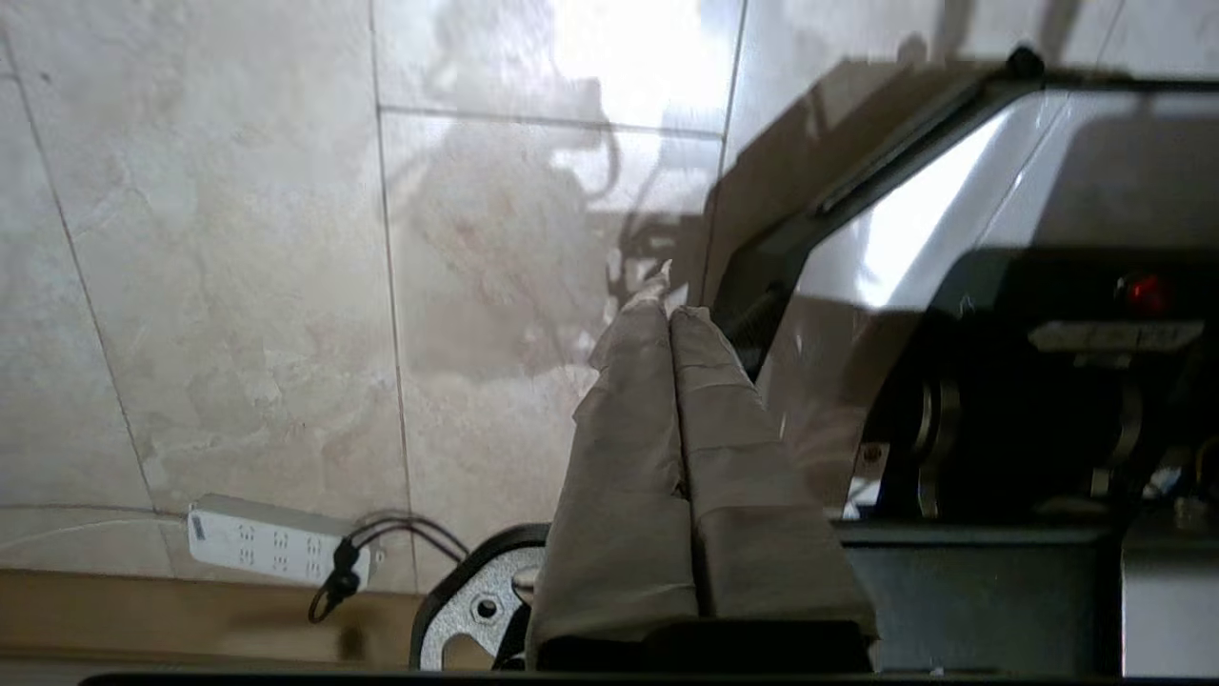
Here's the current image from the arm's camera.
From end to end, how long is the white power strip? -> About 7.5 in
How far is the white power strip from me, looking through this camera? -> About 31.2 in
